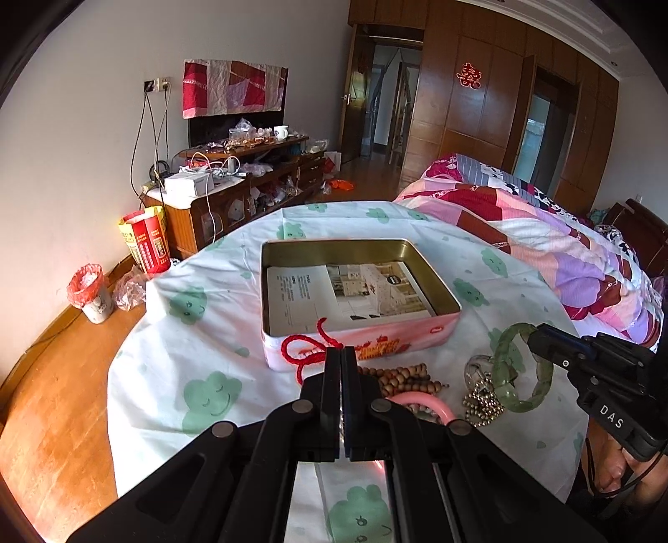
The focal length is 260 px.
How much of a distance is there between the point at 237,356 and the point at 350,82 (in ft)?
11.168

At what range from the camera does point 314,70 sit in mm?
1819

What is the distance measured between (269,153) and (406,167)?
1940mm

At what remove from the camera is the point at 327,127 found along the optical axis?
2.535 m

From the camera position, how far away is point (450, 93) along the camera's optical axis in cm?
206.7

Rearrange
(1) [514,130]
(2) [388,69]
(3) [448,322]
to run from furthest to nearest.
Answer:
1. (2) [388,69]
2. (1) [514,130]
3. (3) [448,322]

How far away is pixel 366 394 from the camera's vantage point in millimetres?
87

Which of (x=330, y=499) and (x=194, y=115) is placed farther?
(x=194, y=115)

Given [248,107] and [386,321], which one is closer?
[386,321]

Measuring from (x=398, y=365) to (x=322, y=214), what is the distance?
1.014 feet

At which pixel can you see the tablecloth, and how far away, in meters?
(188, 334), 0.209 meters

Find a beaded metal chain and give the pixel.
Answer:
[484, 403]

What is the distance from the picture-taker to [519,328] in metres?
0.154

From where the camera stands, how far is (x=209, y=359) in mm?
201

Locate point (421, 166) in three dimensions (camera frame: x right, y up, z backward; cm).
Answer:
(103.5, 148.8, -277.1)

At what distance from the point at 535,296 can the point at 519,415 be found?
0.236m

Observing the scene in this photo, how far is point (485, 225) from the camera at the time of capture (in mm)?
631

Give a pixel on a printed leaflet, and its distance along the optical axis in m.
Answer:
(334, 293), 0.307 m

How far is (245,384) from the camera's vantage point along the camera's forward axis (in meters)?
0.193

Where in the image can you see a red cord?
(305, 353)

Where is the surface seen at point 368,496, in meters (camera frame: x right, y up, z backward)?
(0.022, -0.145, -0.134)
